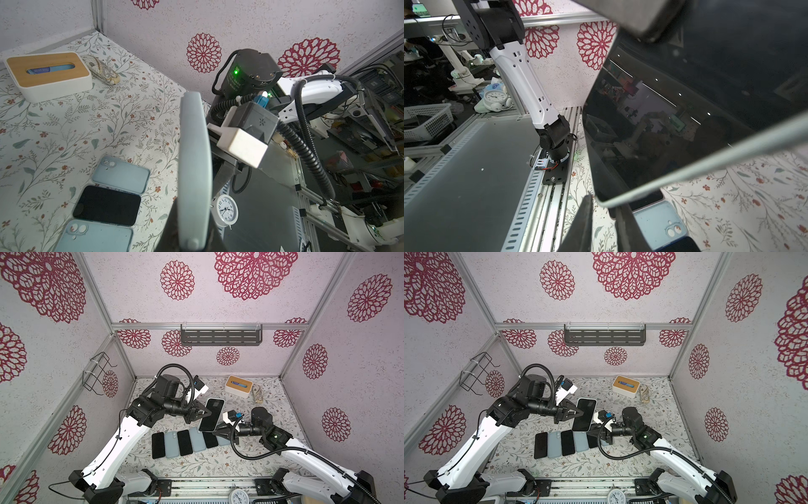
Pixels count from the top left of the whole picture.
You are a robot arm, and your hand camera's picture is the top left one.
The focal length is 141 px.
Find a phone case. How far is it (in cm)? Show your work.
Position in the image: (193, 153)
Opposite edges: (178, 170), (212, 171)
Span in the image = √((212 − 178)² + (171 − 170)²) = 34 px
Actual span ≈ 1.5 cm
Distance = focal length × actual span / span in the image = 141 × 1.5 / 34 = 6.2 cm
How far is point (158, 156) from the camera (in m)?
0.499
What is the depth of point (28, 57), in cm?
42.7
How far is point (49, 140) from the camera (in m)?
0.395
